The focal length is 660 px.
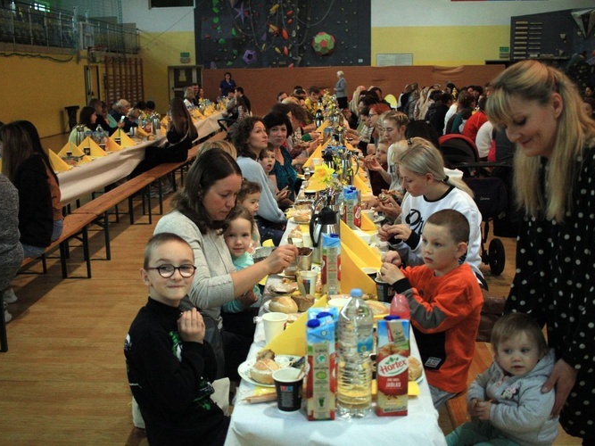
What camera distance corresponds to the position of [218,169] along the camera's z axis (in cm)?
283

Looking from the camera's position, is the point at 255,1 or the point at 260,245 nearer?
the point at 260,245

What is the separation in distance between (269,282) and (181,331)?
93cm

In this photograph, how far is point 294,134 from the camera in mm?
8946

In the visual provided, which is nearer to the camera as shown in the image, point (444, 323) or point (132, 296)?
point (444, 323)

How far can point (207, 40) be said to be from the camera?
920 inches

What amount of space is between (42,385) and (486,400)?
2635 mm

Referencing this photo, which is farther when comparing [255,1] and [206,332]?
[255,1]

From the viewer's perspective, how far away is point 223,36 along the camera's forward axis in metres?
23.2

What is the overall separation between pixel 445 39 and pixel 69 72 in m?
12.5

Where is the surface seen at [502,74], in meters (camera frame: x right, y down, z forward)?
(0.57, -0.42, 1.86)

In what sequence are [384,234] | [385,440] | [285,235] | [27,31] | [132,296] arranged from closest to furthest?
[385,440], [384,234], [285,235], [132,296], [27,31]

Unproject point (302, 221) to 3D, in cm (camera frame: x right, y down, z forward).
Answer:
(4, -1, 444)

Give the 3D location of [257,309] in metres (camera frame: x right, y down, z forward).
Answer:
(-0.21, 0.45, 3.43)

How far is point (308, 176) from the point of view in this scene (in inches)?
251

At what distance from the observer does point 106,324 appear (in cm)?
475

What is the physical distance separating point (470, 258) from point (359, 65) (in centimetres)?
2051

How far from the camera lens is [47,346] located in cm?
437

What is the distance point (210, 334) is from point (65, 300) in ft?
10.0

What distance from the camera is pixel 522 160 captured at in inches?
76.5

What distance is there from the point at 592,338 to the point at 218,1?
75.1 feet

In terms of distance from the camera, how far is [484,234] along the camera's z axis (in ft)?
21.2

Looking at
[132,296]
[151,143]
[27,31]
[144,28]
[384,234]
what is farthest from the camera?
[144,28]
